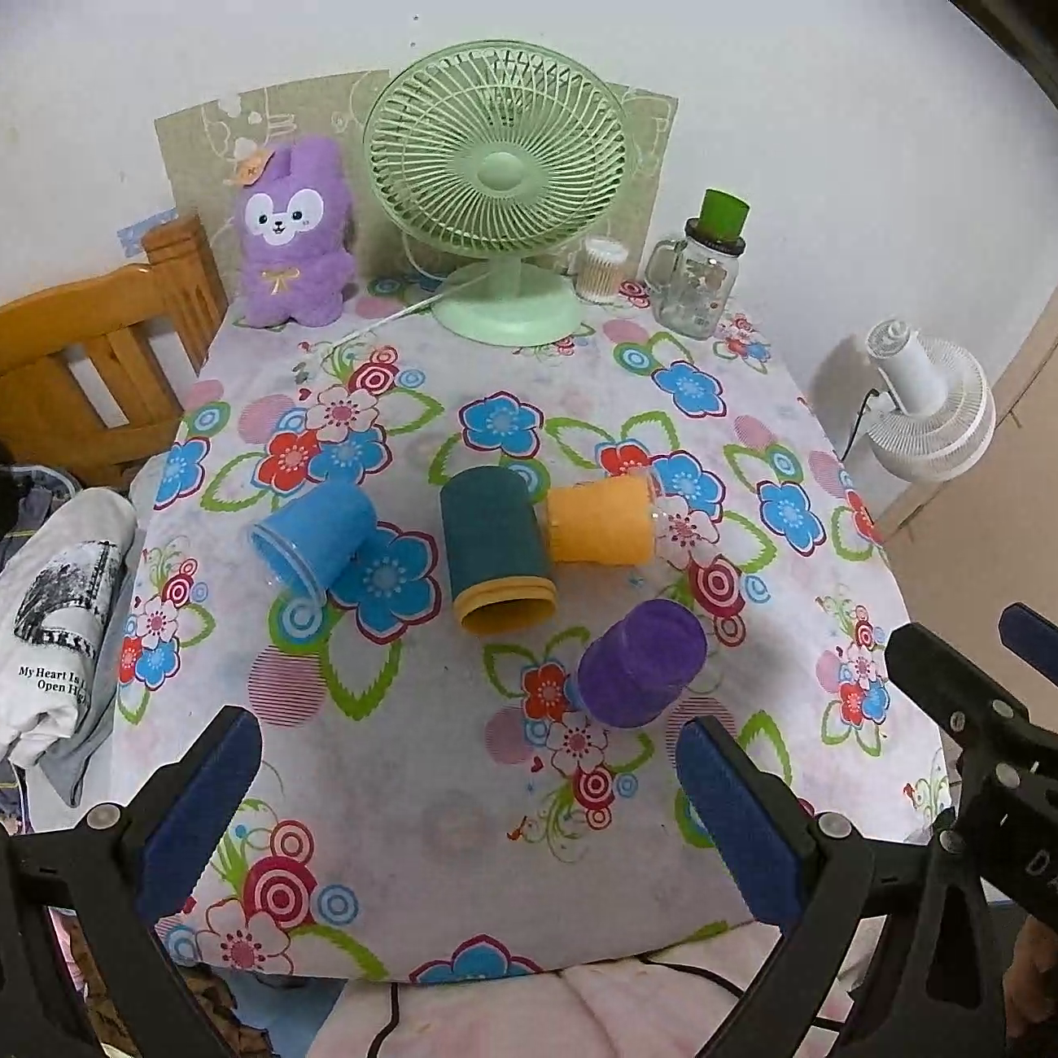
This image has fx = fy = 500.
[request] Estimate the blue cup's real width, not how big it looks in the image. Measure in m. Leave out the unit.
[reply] 0.059
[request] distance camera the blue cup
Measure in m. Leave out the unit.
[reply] 0.309
